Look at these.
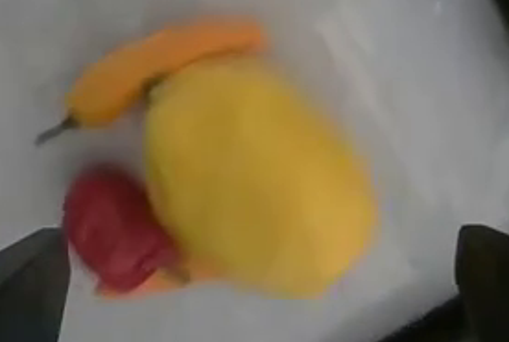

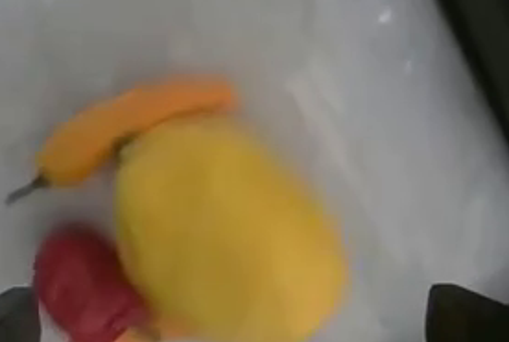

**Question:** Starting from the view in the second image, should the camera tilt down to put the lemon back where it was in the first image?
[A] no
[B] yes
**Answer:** [B] yes

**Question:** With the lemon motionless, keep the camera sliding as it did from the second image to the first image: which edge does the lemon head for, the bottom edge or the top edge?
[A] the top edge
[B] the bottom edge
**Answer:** [A] the top edge

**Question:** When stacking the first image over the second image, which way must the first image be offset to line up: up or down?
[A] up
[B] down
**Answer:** [B] down

